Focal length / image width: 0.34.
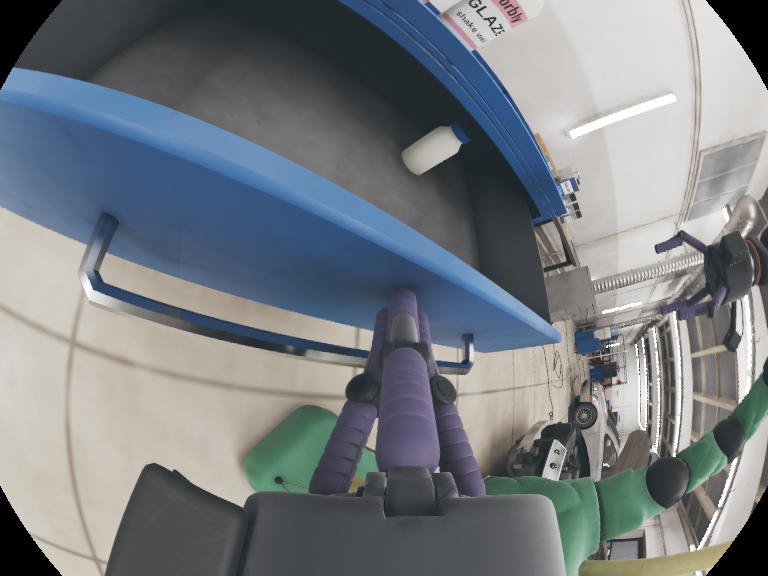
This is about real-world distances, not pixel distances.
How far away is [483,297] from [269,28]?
1.511 ft

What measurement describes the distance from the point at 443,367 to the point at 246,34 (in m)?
0.46

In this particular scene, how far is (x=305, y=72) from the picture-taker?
9.91 inches

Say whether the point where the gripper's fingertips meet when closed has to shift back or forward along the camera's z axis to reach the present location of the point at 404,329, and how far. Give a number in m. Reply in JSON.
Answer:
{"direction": "back", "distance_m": 0.032}

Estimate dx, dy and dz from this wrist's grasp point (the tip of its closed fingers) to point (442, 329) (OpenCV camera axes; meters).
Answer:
(0.042, 0.019, 0.093)

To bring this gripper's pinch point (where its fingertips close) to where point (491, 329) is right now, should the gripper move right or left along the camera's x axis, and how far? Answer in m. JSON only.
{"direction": "right", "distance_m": 0.087}

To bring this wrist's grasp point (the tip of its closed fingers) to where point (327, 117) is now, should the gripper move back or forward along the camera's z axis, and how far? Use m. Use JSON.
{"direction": "forward", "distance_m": 0.131}

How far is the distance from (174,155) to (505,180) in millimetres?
505

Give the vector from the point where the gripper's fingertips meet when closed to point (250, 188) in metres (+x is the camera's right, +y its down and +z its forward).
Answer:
(-0.047, -0.046, -0.066)

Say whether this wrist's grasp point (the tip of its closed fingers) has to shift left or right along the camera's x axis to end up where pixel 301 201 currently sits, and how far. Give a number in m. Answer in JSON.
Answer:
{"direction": "left", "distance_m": 0.034}

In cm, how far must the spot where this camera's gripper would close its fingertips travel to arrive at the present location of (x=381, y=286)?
2.1

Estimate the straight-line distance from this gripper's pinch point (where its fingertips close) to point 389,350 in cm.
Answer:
4.7

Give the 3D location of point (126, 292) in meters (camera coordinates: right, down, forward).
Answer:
(-0.107, 0.002, 0.070)

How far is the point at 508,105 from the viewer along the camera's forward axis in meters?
0.20

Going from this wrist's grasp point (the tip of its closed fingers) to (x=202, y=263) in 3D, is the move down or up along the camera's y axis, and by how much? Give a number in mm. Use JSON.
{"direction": "up", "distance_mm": 30}

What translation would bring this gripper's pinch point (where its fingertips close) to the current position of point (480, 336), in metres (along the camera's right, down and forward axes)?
(0.089, 0.032, 0.120)

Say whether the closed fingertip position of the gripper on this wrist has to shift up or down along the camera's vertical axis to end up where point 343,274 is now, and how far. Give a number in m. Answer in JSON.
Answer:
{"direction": "up", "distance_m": 0.024}

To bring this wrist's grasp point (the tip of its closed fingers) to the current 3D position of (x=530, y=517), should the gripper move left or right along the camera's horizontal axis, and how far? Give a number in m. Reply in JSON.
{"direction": "right", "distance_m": 0.016}

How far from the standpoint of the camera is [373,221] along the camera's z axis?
0.09 m

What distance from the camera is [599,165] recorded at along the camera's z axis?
5.619 feet
